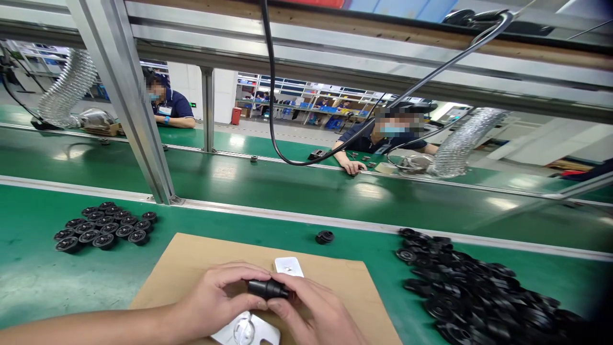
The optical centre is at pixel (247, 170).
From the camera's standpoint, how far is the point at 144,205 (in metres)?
0.440

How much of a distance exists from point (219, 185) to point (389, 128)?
1163 millimetres

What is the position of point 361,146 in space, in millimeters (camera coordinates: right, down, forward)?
(852, -233, 1109)

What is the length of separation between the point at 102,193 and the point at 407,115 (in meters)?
1.478

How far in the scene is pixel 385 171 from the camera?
874mm

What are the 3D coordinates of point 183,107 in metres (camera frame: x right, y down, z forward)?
(-0.462, -0.593, 1.071)

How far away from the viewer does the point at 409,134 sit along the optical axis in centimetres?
86.5

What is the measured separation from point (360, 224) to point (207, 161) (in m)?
0.668

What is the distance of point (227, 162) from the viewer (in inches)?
29.15

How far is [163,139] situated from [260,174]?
0.968 metres

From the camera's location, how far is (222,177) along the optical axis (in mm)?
646

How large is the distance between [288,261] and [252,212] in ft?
0.580

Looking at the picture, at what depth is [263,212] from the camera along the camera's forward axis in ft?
1.492

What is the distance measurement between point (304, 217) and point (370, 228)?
213 millimetres

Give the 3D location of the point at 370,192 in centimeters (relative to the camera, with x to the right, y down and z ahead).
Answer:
(60.6, 14.9, 73.2)

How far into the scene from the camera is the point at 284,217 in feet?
1.466

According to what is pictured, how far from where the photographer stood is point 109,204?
0.384m

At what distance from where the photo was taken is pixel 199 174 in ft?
2.000
